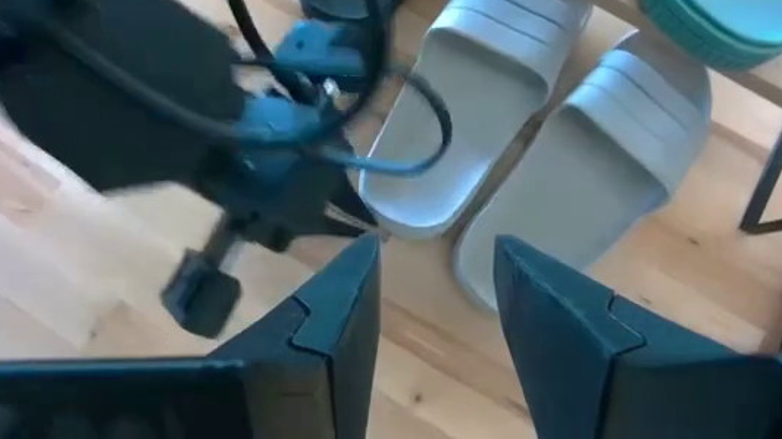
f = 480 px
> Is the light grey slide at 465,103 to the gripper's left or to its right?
Right.
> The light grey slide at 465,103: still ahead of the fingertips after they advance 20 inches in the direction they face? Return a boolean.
False
